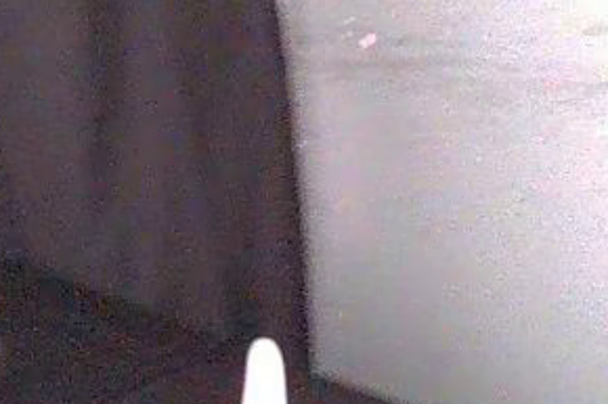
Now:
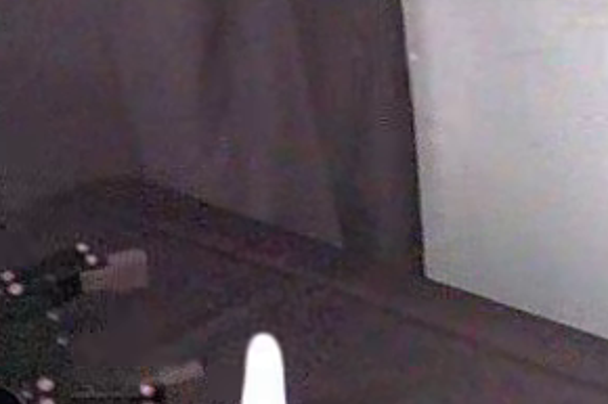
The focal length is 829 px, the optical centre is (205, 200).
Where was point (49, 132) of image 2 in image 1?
out of view
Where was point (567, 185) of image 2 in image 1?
[450, 277]
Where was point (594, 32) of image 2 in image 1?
[474, 127]
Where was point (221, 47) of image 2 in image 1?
[107, 128]
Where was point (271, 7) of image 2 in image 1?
[159, 90]
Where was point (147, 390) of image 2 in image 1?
out of view
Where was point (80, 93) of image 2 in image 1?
out of view
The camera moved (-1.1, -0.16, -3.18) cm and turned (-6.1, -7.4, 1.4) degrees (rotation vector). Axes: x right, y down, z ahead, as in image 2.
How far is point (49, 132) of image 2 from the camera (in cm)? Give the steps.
Same point in image 1: out of view, so can't triangulate
Estimated depth ~ 84.1 cm
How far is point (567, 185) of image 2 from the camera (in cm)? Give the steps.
Same point in image 1: (450, 277)
Lens distortion: small
With the camera's turn undone = (450, 277) rotated by (6.1, 7.4, -1.4) degrees = (571, 182)
Shift in x = 571 - 567 = 4 px, too small to triangulate
Estimated depth ~ 81.1 cm
